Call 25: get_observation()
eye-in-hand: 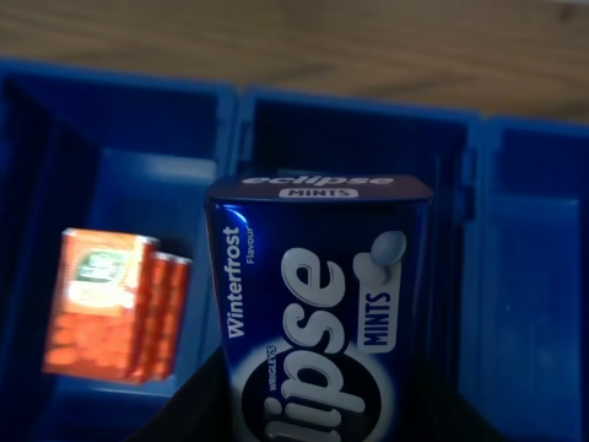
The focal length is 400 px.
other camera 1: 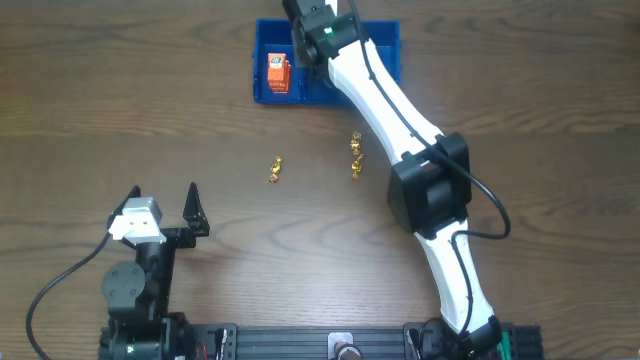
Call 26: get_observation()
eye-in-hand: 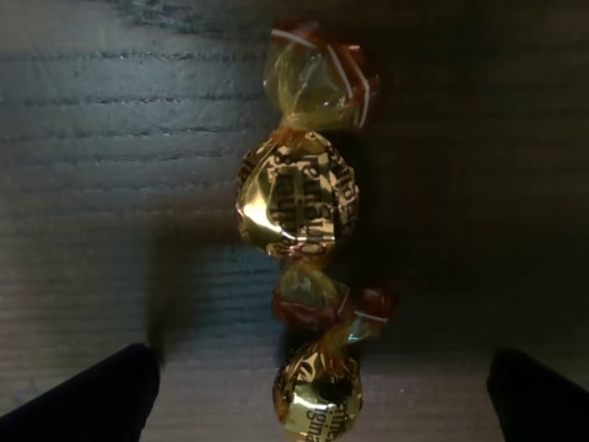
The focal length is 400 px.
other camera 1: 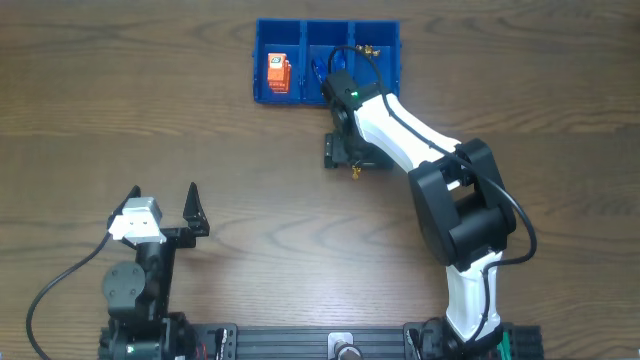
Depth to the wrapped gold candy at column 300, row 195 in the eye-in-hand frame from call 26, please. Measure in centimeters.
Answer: Roughly 7.1 cm.
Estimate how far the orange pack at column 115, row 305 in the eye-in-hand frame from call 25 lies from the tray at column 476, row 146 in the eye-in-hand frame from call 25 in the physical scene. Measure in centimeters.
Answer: I'd say 16.9 cm.
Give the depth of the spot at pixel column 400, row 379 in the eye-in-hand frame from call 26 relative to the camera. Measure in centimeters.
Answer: Roughly 10.4 cm.
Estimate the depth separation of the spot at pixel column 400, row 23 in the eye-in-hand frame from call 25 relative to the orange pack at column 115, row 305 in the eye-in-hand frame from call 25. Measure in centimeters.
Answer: That's about 7.6 cm.
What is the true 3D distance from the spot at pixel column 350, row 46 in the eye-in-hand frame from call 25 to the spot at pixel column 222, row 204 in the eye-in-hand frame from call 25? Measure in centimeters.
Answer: It comes to 22.6 cm.
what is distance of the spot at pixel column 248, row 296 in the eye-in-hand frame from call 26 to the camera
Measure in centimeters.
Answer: I'd say 9.6 cm.
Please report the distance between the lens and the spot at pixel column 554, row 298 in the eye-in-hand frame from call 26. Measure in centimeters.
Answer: About 9.3 cm from the camera.
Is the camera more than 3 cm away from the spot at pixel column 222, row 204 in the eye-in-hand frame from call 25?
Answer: Yep.
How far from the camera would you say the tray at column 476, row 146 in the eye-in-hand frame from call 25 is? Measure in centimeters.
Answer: It's 15.7 cm away.
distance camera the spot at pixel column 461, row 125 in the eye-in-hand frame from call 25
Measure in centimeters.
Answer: About 16.1 cm.
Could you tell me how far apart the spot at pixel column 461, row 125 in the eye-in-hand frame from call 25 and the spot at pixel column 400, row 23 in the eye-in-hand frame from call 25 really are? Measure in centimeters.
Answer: It's about 13.4 cm.
